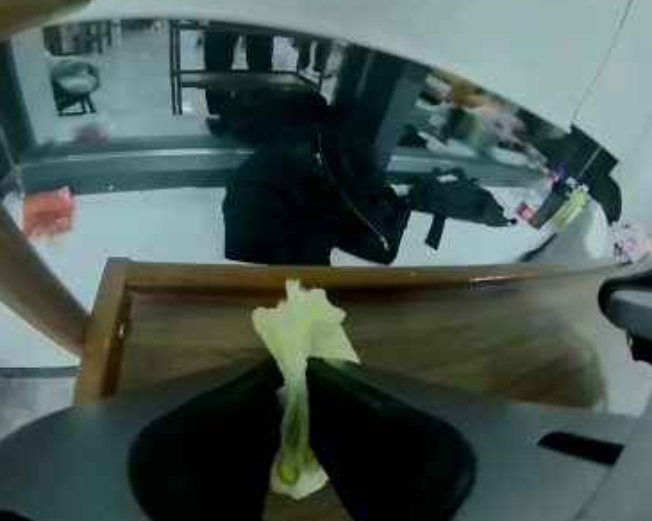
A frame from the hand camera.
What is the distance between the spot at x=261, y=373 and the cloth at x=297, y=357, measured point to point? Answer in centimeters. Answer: 1.5 cm
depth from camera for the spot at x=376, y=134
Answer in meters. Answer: 0.587 m, roughly.
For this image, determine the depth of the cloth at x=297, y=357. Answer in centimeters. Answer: 9.9 cm.
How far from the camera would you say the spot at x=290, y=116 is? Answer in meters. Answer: Looks like 0.636 m.
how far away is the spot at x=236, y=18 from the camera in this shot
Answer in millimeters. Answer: Around 262 mm.
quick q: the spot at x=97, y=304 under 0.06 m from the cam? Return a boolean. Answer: false
